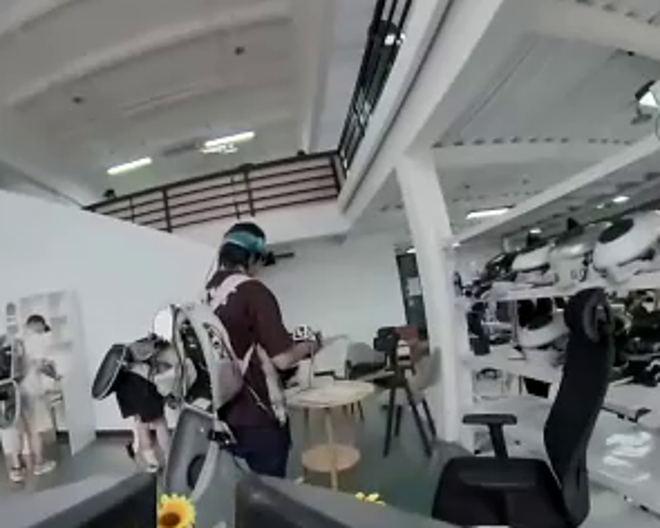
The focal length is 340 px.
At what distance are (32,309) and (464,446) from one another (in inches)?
179.35

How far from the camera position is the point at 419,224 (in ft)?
9.535

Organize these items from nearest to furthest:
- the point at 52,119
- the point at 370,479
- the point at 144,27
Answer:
the point at 370,479
the point at 144,27
the point at 52,119

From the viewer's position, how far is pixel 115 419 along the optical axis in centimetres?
308.7

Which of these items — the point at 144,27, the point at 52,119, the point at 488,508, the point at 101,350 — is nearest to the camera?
the point at 488,508

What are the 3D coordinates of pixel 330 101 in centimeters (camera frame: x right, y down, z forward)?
(14.4, -339.8, 715.9)

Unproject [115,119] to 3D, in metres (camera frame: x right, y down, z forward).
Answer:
(-4.254, -3.264, 5.992)

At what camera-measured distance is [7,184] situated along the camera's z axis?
4932mm

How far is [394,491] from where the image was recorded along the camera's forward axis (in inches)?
77.80

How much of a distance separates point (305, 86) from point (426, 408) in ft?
18.931

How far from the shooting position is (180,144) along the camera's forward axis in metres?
7.648

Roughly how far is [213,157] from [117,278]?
18.586 feet

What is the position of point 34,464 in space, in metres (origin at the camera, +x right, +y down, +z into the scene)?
(-2.492, 1.804, 1.892)

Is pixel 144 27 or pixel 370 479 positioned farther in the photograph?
pixel 144 27

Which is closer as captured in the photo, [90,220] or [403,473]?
[403,473]

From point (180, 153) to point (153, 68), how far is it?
2832 mm

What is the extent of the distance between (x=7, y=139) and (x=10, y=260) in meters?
3.252

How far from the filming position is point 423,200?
290.5 cm

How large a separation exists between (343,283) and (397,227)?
1329 mm

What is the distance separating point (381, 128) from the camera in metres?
3.013

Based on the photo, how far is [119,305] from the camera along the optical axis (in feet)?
10.665

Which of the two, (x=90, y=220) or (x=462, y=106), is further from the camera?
(x=90, y=220)

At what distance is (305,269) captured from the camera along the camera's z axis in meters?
6.000
